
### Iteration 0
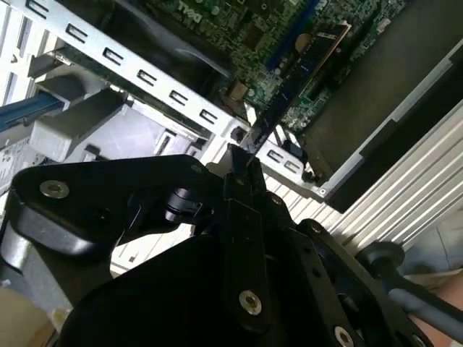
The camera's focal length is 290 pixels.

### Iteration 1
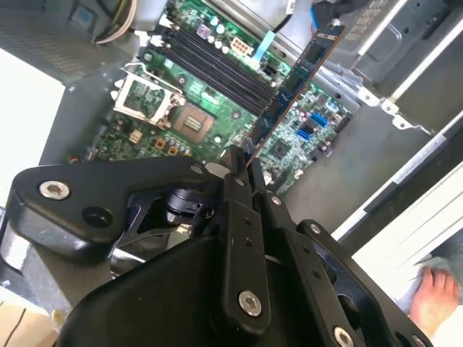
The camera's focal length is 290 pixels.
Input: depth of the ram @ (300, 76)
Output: 0.141 metres
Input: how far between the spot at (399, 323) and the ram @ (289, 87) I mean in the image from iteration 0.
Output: 0.109 metres
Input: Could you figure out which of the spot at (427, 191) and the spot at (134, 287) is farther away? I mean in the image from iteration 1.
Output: The spot at (427, 191)
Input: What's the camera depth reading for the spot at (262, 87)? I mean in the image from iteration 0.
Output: 0.333 metres
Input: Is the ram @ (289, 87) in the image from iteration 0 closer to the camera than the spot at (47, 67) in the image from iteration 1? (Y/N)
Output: Y
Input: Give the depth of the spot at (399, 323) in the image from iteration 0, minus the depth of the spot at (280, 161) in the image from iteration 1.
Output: -0.298 metres
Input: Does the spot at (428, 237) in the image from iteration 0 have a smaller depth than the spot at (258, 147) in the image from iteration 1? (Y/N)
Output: N
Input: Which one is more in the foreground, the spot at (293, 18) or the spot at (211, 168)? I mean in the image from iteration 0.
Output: The spot at (211, 168)
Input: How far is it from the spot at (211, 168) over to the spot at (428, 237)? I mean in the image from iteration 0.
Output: 0.742 metres
